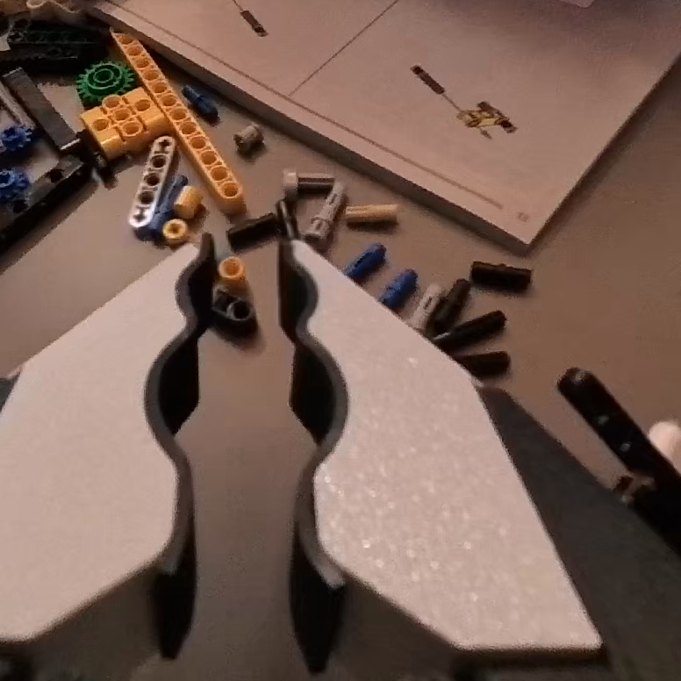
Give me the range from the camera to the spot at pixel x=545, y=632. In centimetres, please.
6.9
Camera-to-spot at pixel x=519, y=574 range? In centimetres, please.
7.4
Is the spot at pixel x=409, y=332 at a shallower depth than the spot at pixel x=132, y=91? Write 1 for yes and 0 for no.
1
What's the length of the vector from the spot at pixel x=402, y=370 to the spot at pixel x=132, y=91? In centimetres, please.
18.7
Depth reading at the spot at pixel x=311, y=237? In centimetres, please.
20.8
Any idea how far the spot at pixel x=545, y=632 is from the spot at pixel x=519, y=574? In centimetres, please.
0.6
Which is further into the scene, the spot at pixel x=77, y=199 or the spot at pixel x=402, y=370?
spot at pixel x=77, y=199
